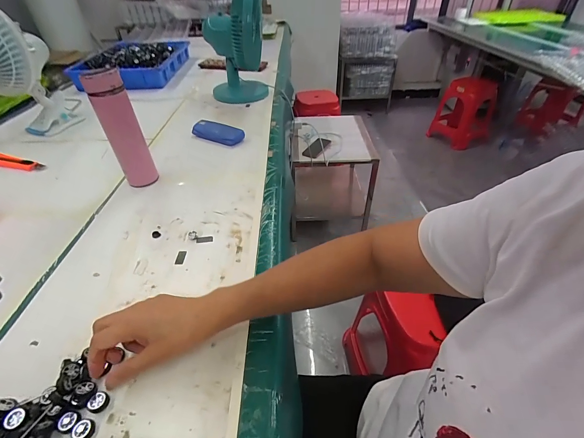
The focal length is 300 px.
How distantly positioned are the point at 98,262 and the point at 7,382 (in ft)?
0.591

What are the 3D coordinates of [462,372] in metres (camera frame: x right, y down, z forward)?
(0.125, 0.113, 0.217)

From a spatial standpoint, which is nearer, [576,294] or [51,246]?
[576,294]

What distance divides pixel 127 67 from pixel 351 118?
1.072 m

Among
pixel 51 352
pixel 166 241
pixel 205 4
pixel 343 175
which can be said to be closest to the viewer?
pixel 51 352

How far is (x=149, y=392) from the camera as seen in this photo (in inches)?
13.01

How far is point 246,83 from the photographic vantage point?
1.066 meters

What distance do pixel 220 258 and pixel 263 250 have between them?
0.070 m

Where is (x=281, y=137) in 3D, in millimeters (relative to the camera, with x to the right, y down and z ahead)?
(-28, -225, 821)

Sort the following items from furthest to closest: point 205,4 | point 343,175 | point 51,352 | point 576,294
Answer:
point 205,4 > point 343,175 > point 51,352 > point 576,294

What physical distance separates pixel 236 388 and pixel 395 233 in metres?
0.251

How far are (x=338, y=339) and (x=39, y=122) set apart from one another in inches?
47.64

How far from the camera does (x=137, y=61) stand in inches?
45.80

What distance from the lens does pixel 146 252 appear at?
49.2 cm

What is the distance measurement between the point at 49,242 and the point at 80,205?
10.2 cm

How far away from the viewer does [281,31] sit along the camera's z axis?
7.554ft

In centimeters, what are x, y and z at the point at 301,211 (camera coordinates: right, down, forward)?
(4.9, -3.9, 148.8)

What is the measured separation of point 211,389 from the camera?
33.3cm

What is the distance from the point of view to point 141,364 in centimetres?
32.2

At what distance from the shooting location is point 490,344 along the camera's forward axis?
20.5 centimetres

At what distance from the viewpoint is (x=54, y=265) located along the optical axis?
47.1 centimetres

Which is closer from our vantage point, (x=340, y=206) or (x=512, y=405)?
(x=512, y=405)

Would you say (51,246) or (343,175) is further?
(343,175)
